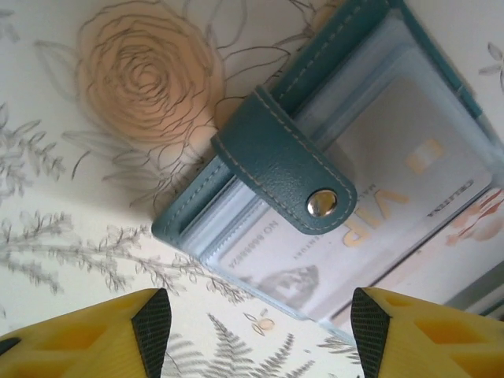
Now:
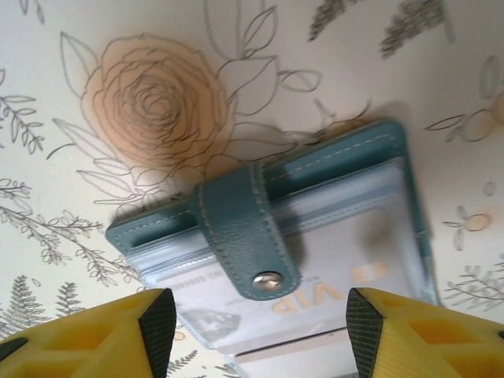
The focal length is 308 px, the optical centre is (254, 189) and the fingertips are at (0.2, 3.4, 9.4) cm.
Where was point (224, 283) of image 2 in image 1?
[284, 233]
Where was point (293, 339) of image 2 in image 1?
[380, 274]
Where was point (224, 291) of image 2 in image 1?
[287, 242]
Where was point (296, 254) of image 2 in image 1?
[340, 166]
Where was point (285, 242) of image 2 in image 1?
[324, 155]
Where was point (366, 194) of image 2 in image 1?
[379, 68]
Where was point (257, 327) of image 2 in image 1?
[338, 272]
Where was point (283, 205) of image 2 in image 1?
[303, 116]
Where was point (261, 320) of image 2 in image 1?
[339, 262]
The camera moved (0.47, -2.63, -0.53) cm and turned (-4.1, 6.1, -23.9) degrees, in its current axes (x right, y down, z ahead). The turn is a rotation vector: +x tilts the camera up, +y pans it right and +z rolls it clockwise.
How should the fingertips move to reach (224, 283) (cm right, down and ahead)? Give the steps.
In image 1: (284, 233)
Lens distortion: small
With the camera's turn undone = (284, 233) rotated by (4.1, -6.1, 23.9) degrees = (236, 213)
Disparity in y = 213 - 283 = -70 px
Pixels from centre = 213 - 189 = 24 px
Depth = (focal length * move down - pixels from centre * move ahead) / disparity = (308 * (-2.63) - 24 * (-0.53)) / (-70) = (-810.04 - (-12.72)) / (-70) = -797.32 / (-70) = 11.4 cm
Right of the camera = (x - centre x) * depth / focal length = (224 - 254) * 11.4 / 308 = -1.1 cm
Down from the camera = (y - centre y) * depth / focal length = (283 - 189) * 11.4 / 308 = 3.5 cm
From the fingertips = (right, down, depth) - fingertips = (-1.1, 3.5, 11.4) - (0.2, 3.4, 9.4) = (-1.3, 0.1, 2.0) cm
Is that point where the fingertips would close? no
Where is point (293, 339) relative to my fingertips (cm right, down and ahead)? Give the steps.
In image 1: (380, 274)
Lens distortion: small
With the camera's turn undone = (380, 274) rotated by (4.1, -6.1, 23.9) degrees = (304, 284)
Disparity in y = 284 - 339 = -55 px
Pixels from centre = 284 - 189 = 95 px
Depth = (focal length * move down - pixels from centre * move ahead) / disparity = (308 * (-2.63) - 95 * (-0.53)) / (-55) = (-810.04 - (-50.35)) / (-55) = -759.69 / (-55) = 13.8 cm
Right of the camera = (x - centre x) * depth / focal length = (293 - 254) * 13.8 / 308 = 1.7 cm
Down from the camera = (y - centre y) * depth / focal length = (339 - 189) * 13.8 / 308 = 6.7 cm
From the fingertips = (right, down, depth) - fingertips = (1.7, 6.7, 13.8) - (0.2, 3.4, 9.4) = (1.5, 3.3, 4.4) cm
Is that point where the fingertips would close? no
